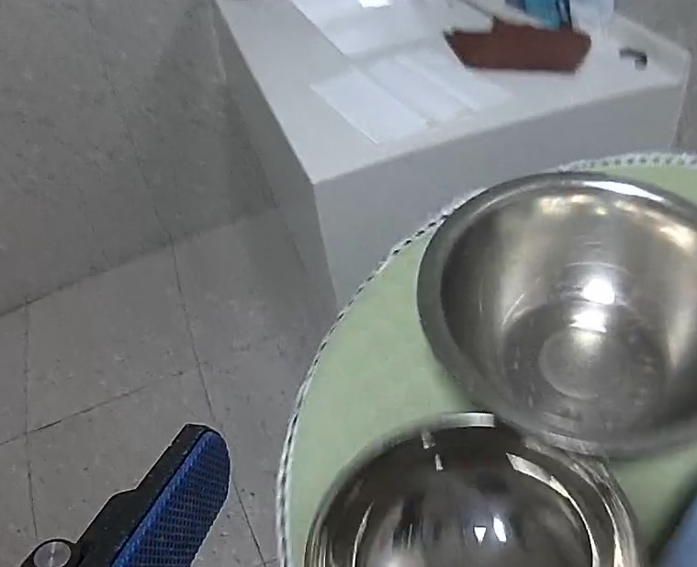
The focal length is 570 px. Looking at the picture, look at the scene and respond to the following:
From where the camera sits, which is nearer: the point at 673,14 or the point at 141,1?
the point at 673,14

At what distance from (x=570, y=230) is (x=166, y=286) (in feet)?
5.04

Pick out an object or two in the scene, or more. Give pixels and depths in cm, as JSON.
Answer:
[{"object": "green mat", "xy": [371, 392], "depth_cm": 37.7}, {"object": "white counter", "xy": [444, 89], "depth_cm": 77.7}, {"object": "large steel bowl", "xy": [591, 310], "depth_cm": 39.1}]

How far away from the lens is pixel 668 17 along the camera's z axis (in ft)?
2.10

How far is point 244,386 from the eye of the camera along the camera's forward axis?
1.48 metres

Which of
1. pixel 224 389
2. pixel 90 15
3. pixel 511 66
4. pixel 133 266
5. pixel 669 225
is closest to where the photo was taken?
pixel 669 225

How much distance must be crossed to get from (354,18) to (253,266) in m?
0.89

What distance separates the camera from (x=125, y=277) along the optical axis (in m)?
1.79

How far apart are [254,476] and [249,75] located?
2.957ft

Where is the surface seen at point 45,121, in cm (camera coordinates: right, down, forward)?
(-81.9, -40.4, 130.5)

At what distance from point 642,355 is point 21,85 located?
146.0 cm

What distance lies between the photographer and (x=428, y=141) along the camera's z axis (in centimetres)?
68.2

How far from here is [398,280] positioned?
1.446 feet

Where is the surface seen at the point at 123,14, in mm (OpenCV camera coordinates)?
(-581, -636, 1207)

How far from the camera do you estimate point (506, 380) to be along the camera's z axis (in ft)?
1.19

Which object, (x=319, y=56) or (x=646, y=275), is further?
(x=319, y=56)

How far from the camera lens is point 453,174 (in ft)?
2.32

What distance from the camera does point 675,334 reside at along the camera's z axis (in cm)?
35.3
